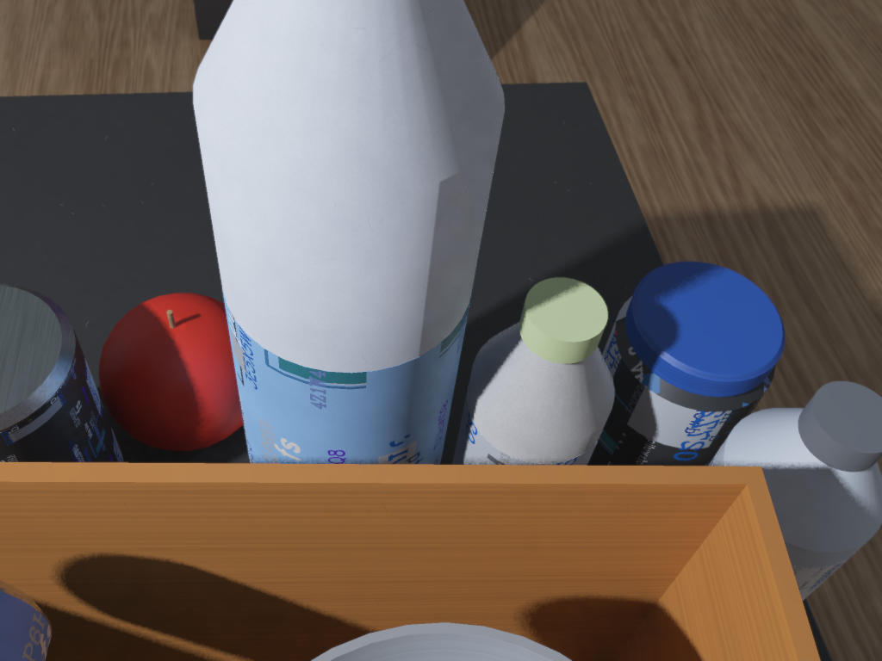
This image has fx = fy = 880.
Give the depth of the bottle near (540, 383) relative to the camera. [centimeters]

~32 cm

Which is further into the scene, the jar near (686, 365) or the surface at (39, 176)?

the surface at (39, 176)

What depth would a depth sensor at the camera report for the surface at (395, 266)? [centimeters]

~25 cm

